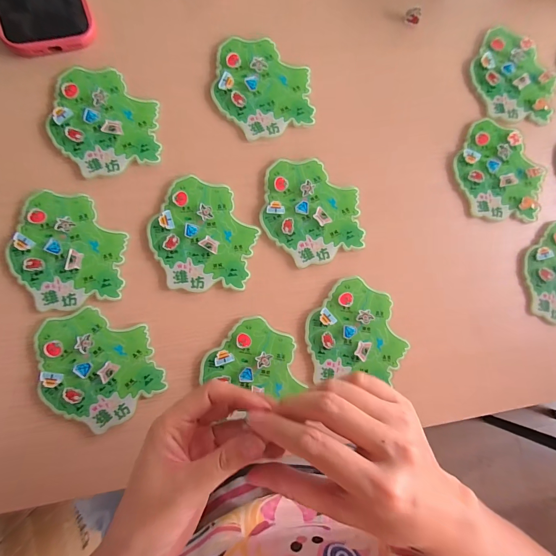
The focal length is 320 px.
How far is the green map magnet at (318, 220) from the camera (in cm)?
31.9
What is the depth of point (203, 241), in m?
0.30
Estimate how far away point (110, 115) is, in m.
0.30
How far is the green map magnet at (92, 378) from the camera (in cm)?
28.4
